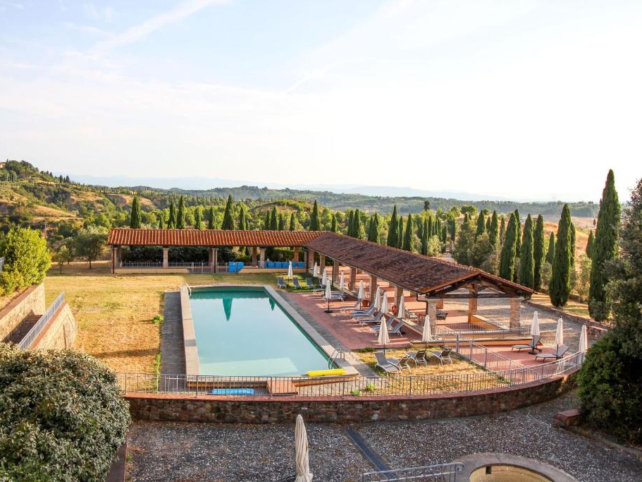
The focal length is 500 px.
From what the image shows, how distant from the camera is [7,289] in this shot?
16.1 meters

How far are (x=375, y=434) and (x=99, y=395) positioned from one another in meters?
5.77

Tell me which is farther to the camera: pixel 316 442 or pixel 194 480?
pixel 316 442

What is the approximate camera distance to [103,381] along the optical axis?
8.98 metres

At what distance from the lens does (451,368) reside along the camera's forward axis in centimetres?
1539

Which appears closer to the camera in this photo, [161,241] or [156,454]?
[156,454]

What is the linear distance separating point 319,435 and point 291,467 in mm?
1558

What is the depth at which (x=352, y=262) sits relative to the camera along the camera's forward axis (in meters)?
26.6

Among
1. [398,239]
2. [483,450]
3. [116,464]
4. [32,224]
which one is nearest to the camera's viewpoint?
[116,464]

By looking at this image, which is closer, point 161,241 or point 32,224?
point 161,241

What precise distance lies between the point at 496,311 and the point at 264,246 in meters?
17.4

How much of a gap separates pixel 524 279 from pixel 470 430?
21.3m

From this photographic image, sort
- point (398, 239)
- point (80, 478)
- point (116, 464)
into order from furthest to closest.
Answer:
point (398, 239) → point (116, 464) → point (80, 478)

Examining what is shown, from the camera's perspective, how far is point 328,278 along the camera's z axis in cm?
2585

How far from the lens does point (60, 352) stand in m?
9.23

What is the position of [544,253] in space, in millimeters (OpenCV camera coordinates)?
(14183, 810, 32044)

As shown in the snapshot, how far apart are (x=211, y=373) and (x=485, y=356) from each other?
8.43 meters

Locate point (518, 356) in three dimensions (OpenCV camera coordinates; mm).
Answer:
(6617, 3880, 16913)

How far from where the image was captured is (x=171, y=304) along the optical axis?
24.4 metres

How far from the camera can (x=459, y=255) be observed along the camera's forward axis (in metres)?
43.5

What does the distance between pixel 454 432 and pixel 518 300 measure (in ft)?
32.4

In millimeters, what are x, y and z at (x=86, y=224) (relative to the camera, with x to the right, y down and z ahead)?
(-27820, -1997, 58965)

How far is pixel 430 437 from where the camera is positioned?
10.9 meters
